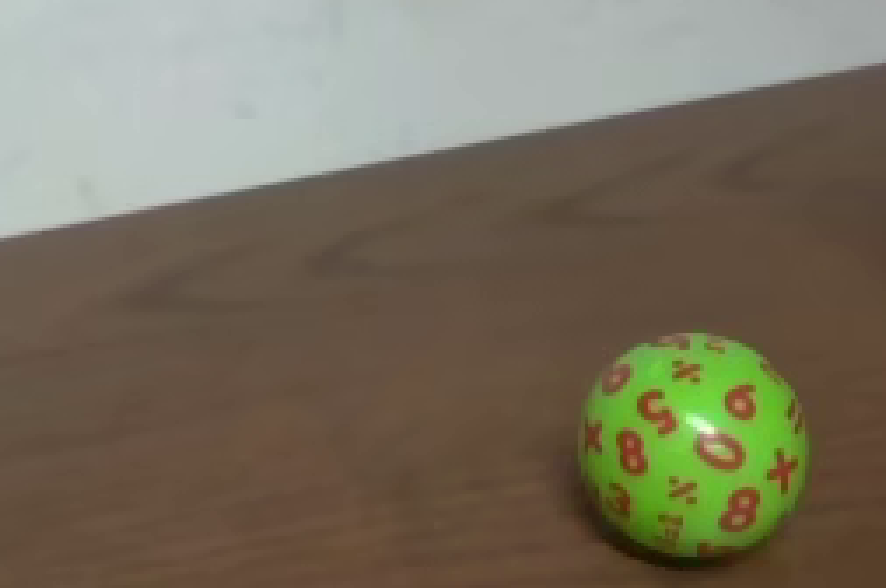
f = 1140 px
Query: Let's figure out how wide the green numbered ball located at <695, 425> is. Report lengths in metres. A rough figure will do.
Result: Best guess: 0.06 metres.
Query: Say the depth of the green numbered ball located at <695, 425>. Report lengths in metres. A rough figure will do.
Result: 0.31 metres from the camera.
